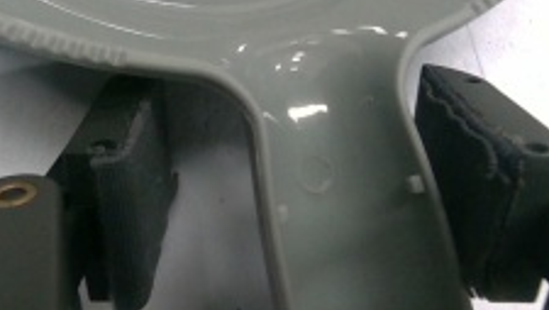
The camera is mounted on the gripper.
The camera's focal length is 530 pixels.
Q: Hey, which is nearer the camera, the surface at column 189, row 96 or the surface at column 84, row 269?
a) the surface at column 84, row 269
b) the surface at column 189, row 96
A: a
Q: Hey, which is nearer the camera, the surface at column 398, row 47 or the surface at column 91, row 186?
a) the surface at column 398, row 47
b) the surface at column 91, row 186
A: b
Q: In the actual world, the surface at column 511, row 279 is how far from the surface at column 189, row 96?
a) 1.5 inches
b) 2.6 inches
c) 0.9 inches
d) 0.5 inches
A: b
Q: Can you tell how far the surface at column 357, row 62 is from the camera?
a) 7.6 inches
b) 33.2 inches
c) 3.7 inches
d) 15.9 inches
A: c
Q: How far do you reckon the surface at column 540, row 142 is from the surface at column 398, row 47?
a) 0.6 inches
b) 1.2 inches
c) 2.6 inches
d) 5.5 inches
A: b
